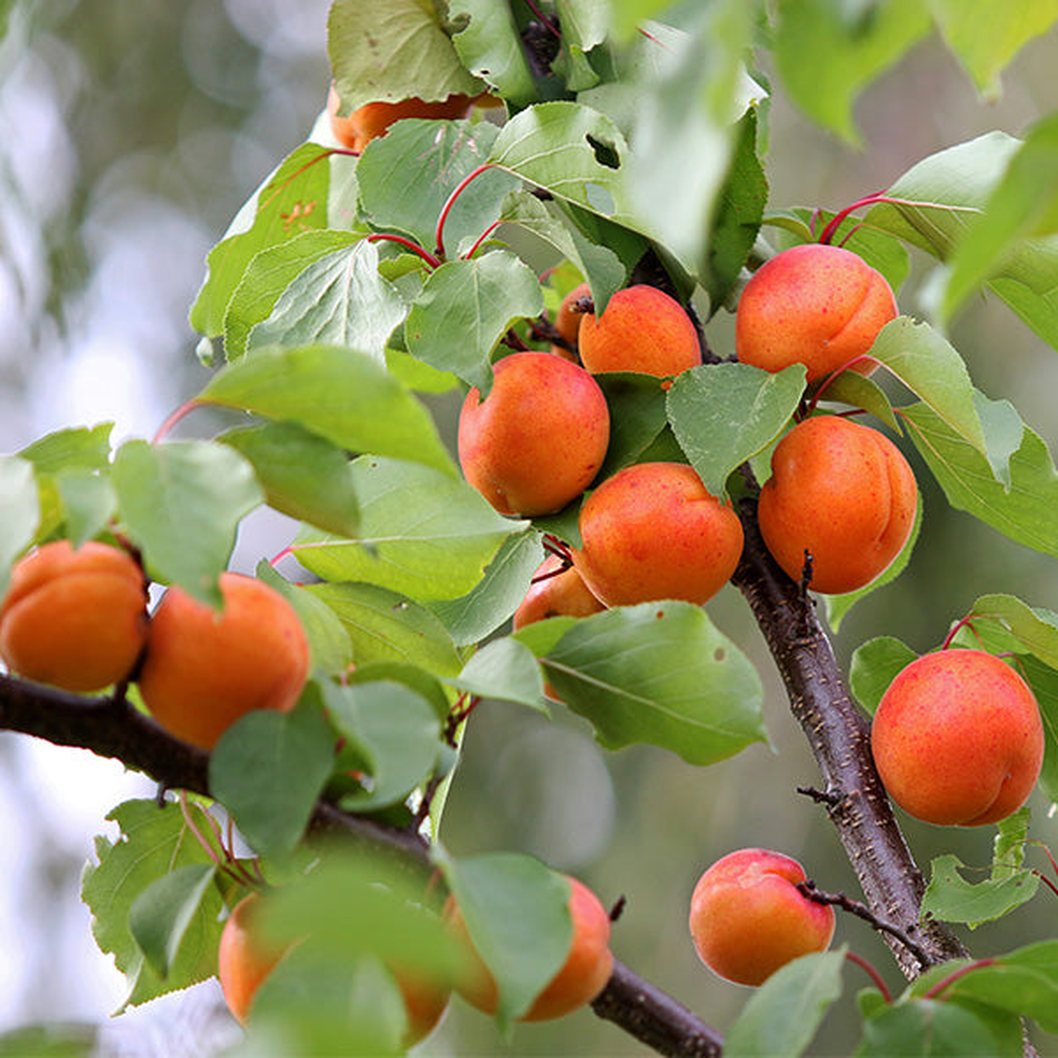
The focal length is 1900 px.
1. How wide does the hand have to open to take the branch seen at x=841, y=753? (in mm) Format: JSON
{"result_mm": 16}
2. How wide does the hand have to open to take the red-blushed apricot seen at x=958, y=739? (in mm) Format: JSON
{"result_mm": 46}
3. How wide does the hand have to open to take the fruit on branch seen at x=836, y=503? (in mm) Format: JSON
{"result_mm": 43}
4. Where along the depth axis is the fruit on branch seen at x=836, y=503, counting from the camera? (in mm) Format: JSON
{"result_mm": 510}
